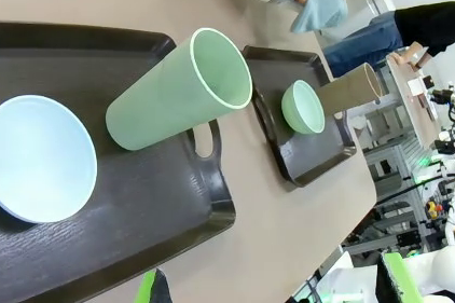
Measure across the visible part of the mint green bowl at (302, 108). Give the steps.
Real size ≈ 11.2 cm
Edge pixels: (290, 86), (314, 133)
Apparent size = √((314 − 290)² + (133 − 86)²) = 53 px
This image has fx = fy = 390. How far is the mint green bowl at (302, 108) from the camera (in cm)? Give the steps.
Depth = focal length × real size / apparent size = 390 × 11.2 / 53 = 82.4 cm
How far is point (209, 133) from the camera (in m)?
0.607
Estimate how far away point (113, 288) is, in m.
0.391
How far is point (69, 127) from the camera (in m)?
0.352
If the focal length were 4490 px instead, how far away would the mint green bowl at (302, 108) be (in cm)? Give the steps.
Depth = focal length × real size / apparent size = 4490 × 11.2 / 53 = 948.8 cm
